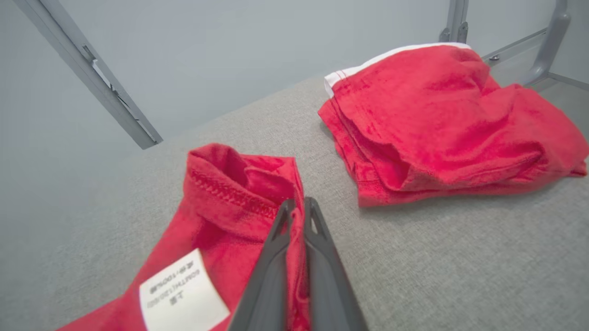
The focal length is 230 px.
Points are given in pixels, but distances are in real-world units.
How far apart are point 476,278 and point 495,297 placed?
0.036 ft

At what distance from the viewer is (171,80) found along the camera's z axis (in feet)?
1.863

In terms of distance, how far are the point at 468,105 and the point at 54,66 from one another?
74.0cm

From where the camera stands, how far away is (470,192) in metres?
0.141

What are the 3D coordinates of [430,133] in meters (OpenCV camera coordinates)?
(0.086, -0.032, 0.145)

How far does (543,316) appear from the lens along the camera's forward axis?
98 millimetres

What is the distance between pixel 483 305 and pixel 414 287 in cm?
3.1

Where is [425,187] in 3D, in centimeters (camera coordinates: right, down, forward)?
(7.2, 0.2, 12.6)

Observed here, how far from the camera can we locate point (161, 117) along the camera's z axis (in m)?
0.610

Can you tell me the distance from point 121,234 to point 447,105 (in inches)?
10.94

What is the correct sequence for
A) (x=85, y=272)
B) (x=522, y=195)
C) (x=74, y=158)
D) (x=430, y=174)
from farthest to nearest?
(x=74, y=158)
(x=85, y=272)
(x=522, y=195)
(x=430, y=174)

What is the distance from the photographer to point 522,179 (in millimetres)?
129

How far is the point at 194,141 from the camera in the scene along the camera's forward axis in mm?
306

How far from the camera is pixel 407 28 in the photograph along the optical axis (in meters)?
0.697

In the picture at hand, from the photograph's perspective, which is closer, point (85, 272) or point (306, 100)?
point (85, 272)

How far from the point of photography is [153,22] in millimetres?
488

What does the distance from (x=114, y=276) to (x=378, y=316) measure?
18.4 centimetres

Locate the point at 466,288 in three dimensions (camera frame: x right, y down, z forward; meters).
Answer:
(0.087, 0.053, 0.113)

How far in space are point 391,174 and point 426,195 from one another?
0.024 m

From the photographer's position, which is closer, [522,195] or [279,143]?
[522,195]

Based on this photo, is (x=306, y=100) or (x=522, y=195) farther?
(x=306, y=100)

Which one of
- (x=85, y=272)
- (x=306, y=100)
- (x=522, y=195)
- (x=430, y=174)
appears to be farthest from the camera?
(x=306, y=100)

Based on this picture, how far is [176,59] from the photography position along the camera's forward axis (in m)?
0.545
